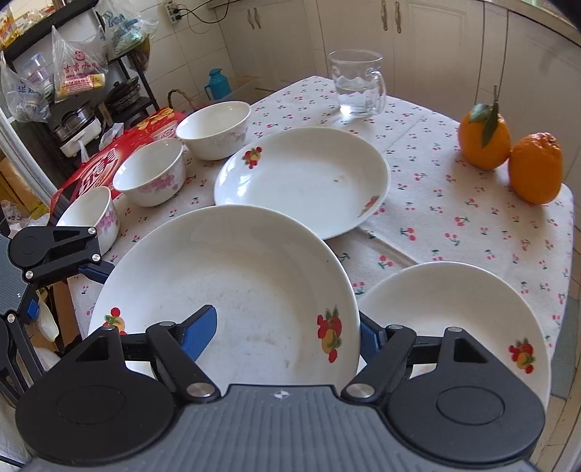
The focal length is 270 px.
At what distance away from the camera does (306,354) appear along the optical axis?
0.132 metres

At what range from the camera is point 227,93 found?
150.4 cm

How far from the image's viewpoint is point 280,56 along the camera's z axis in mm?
1280

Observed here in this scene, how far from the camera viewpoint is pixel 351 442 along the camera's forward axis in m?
0.039

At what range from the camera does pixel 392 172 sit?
295 mm

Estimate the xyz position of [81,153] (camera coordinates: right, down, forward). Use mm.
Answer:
(-915, -437, 931)

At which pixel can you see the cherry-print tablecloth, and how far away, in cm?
(454, 218), 24.2 cm

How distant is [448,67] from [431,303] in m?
1.033

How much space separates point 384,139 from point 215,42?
69.61 inches

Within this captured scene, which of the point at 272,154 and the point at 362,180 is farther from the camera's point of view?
the point at 272,154

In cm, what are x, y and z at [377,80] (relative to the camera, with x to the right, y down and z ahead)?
(12.9, -22.7, 29.7)

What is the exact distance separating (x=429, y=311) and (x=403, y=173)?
0.175 meters

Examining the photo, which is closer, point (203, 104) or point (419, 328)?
point (419, 328)

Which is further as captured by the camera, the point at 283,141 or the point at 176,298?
the point at 283,141

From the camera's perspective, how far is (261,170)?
324mm

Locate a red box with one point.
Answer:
(120, 160)

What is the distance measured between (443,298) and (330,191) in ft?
0.546

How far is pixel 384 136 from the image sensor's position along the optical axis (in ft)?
1.105

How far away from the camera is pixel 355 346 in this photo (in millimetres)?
106
